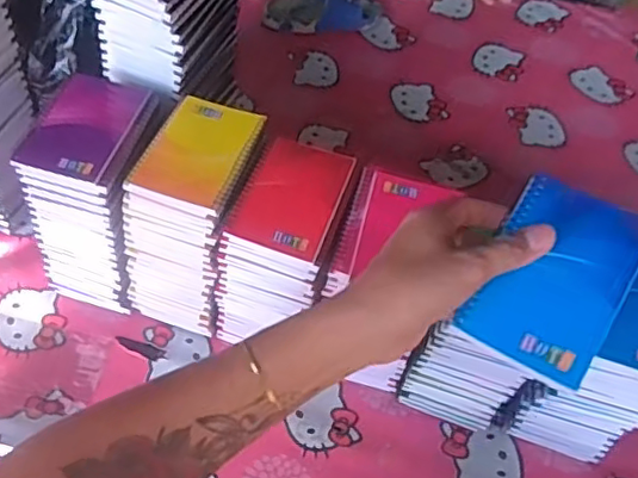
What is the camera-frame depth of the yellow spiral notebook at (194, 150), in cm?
61.3
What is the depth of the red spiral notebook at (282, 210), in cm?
59.7
